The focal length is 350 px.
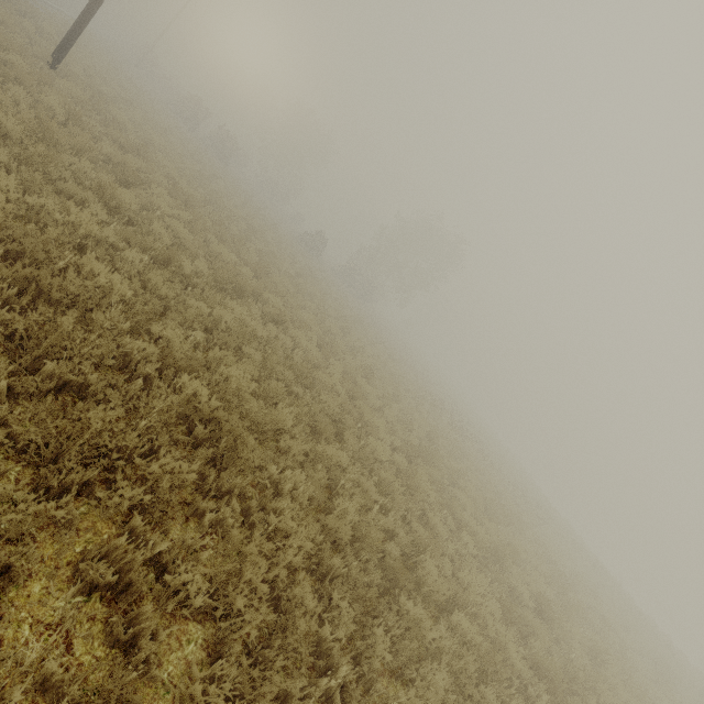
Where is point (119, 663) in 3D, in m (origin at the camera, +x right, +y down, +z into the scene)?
(-1.63, 2.18, 2.46)

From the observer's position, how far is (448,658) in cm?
461

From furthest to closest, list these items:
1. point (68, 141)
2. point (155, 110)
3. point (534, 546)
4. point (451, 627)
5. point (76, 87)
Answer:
point (155, 110), point (534, 546), point (76, 87), point (68, 141), point (451, 627)

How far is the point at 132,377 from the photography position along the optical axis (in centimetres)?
442

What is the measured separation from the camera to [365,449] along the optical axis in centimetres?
764

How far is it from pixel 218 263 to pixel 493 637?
1074 cm

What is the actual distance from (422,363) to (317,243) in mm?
19328

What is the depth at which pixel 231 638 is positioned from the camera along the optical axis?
3.16 metres

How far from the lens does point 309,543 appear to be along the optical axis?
3.92m

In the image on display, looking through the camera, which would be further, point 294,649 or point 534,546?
point 534,546

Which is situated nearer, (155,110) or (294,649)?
(294,649)

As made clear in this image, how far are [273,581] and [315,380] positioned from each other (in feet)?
20.0

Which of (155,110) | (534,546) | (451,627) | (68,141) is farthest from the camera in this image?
(155,110)

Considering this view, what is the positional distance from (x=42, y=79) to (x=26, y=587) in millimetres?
13228

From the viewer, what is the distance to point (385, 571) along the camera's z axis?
550cm

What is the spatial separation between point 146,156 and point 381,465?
13.2m

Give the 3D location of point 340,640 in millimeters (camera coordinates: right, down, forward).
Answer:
(-128, 3201, 3902)

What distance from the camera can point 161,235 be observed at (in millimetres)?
7844

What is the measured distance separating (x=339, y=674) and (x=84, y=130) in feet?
44.9

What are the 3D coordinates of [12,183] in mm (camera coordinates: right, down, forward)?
(-4700, -2338, 4875)

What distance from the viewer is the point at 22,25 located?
12.1m

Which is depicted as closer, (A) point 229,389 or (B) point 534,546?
(A) point 229,389
